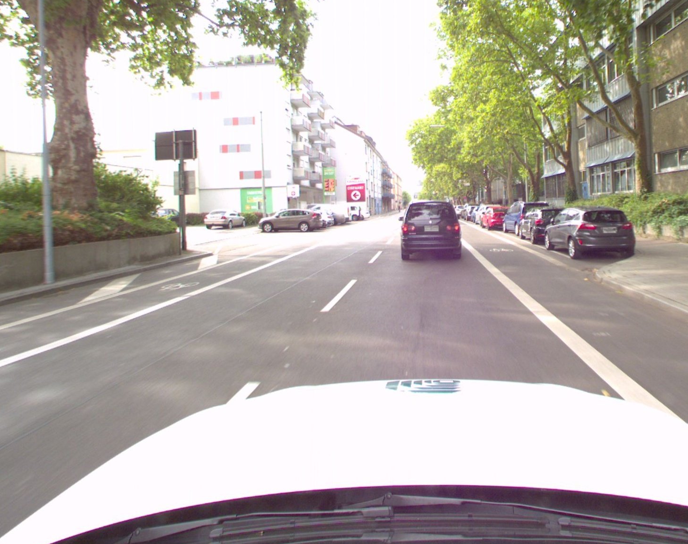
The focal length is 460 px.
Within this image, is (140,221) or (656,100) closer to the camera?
(140,221)

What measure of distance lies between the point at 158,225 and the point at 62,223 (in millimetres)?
4563

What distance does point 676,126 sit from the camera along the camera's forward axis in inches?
834

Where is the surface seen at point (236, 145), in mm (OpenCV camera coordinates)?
(-10843, -13301, 49205)

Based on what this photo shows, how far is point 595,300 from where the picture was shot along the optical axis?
23.0 ft

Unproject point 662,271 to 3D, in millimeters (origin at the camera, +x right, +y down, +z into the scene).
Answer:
(6438, 27, 8465)

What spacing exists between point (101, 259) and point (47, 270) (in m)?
1.95

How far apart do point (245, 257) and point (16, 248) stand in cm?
676

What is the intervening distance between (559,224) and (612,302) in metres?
6.89

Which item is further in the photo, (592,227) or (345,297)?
(592,227)

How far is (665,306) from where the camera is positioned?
619 cm

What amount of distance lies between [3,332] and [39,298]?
12.9ft

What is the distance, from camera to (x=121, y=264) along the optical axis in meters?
15.1

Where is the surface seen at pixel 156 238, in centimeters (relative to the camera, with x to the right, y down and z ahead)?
(-618, -125, 1689)

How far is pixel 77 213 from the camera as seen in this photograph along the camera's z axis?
1475 centimetres

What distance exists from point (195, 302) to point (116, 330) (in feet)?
5.71

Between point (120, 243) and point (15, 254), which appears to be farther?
point (120, 243)

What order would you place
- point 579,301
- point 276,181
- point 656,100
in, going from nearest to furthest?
point 579,301 < point 656,100 < point 276,181

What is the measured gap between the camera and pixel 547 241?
14744mm

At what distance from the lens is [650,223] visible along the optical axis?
589 inches

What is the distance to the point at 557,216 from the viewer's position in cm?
1382

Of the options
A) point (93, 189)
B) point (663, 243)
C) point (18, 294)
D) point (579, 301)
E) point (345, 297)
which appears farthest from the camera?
point (93, 189)

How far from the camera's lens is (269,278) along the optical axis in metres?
11.2
